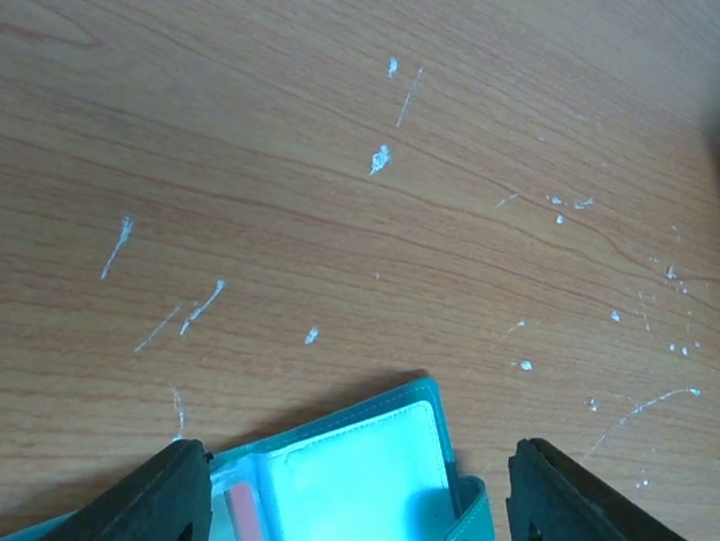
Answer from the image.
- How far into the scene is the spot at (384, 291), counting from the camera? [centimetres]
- 19.3 centimetres
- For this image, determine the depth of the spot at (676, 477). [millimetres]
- 276 millimetres
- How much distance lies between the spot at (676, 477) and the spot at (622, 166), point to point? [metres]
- 0.167 metres
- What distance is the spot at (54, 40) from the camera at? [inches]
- 5.7 inches
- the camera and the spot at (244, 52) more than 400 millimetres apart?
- No
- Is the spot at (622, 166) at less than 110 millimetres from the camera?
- No
